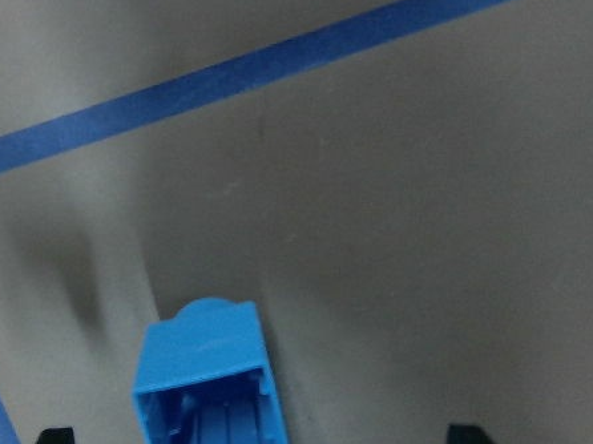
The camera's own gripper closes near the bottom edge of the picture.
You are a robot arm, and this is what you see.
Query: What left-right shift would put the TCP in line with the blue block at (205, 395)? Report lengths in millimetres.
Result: left 16 mm
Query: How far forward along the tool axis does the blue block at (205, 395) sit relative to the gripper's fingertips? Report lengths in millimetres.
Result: 17 mm
